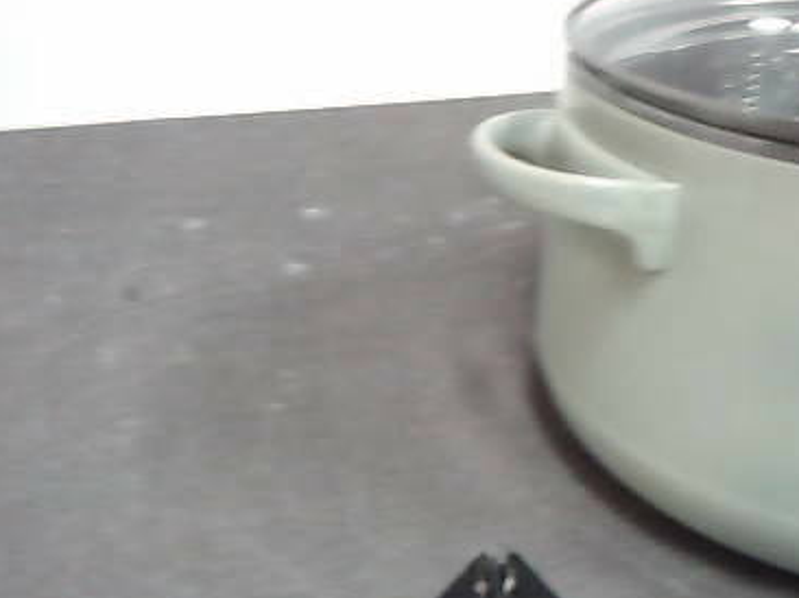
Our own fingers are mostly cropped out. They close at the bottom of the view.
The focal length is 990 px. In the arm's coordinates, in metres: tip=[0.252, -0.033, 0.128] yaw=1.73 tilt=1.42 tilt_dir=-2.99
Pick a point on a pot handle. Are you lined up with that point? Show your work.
Pot handle: pixel (623, 195)
Spot straight below the gripper: below the image
Offset right in the image ≈ 0.034 m
Offset up in the image ≈ 0.141 m
Image right, in the arm's axes = (cos(yaw), sin(yaw)) = (cos(1.73), sin(1.73)) = (-0.159, 0.987)
Image up, in the arm's axes = (-sin(yaw), cos(yaw)) = (-0.987, -0.159)
Move = offset right * image right + offset up * image up = 0.034 * (-0.159, 0.987) + 0.141 * (-0.987, -0.159) = (-0.145, 0.011) m
New position = tip + move = (0.252, -0.033) + (-0.145, 0.011) = (0.107, -0.022) m
Distance to move = sqrt((-0.145)^2 + 0.011^2) = 0.145 m
Lined up (within 0.02 m)? 0.145 >= 0.02, so no
